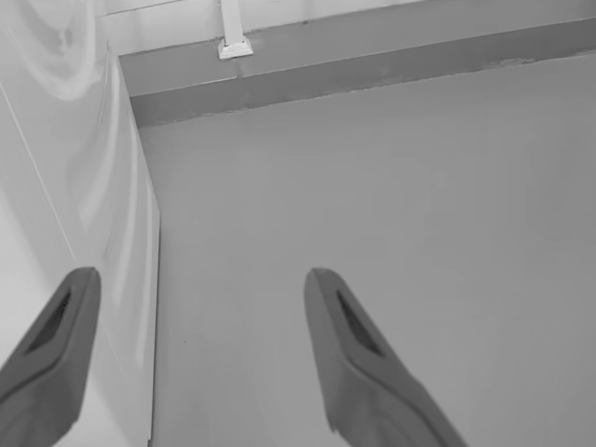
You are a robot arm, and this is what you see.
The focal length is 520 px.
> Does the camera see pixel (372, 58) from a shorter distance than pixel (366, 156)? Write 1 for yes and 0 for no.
0
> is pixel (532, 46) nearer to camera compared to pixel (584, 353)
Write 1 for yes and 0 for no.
0
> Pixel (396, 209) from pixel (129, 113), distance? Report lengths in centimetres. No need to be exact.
39 centimeters.
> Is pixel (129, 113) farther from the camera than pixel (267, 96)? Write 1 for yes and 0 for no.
0
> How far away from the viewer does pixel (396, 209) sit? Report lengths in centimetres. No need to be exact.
78 centimeters.
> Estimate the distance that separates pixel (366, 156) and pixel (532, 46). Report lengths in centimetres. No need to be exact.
43 centimeters.
